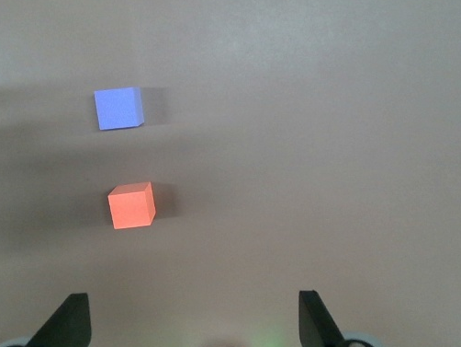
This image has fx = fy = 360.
Compared to 0.04 meters, is the blue block at [118, 106] wider? Format: JSON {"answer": true}
What's the distance to the orange block at [133, 210] from the camera position (m)? Format: JSON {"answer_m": 0.585}
How far does the camera sit from the blue block at [118, 106] (m)? Format: JSON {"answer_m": 0.544}
